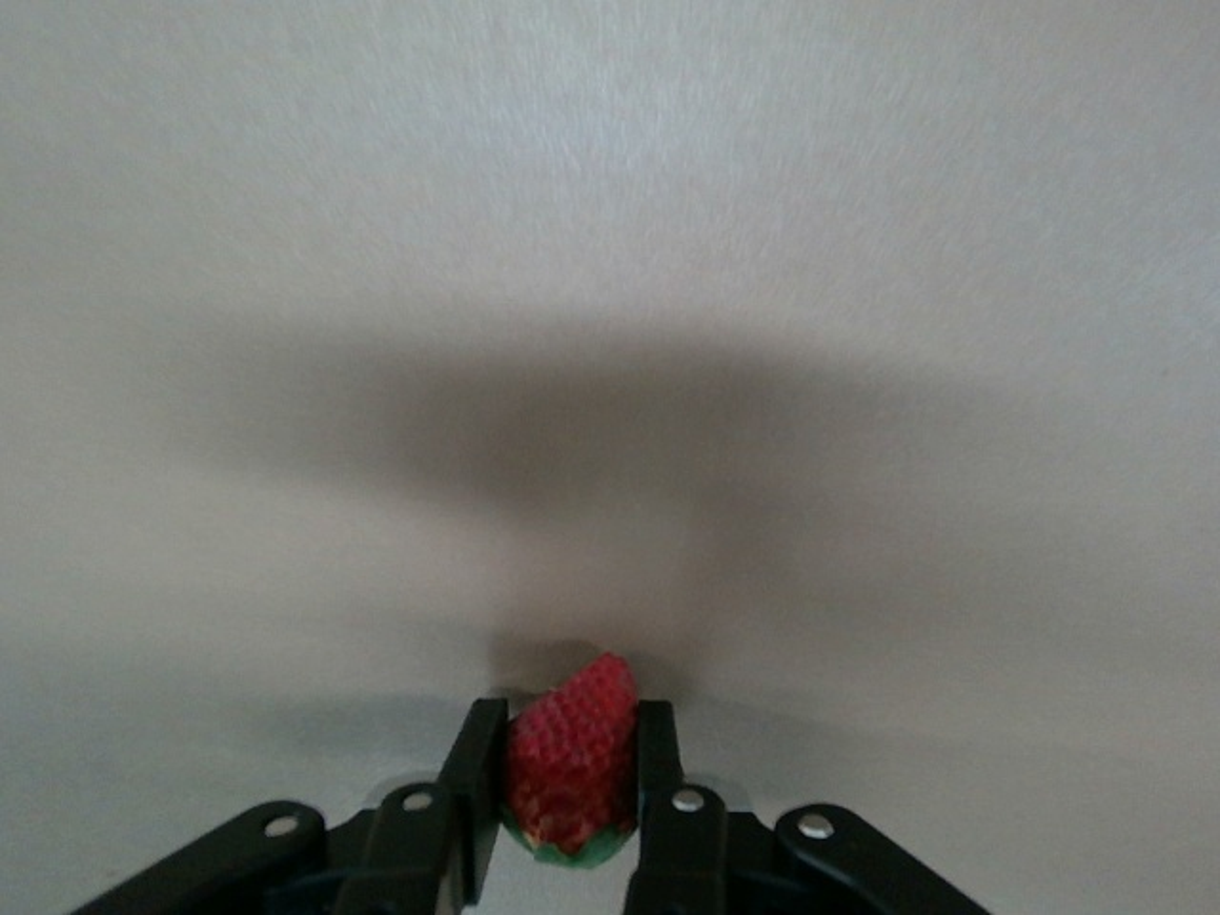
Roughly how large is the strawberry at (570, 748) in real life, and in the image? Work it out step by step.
Real size ≈ 3.1 cm
Opposite edges: (568, 855), (572, 677)
Size in the image = √((572 - 568)² + (855 - 677)²) = 178 px
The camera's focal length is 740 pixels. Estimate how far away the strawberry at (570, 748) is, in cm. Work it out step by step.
Depth = focal length × real size / size in the image = 740 × 3.1 / 178 = 12.9 cm
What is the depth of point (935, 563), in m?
0.148
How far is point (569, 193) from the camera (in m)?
0.127
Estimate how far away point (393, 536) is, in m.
0.145
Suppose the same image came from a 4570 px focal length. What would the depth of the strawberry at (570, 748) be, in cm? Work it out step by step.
Depth = focal length × real size / size in the image = 4570 × 3.1 / 178 = 79.6 cm
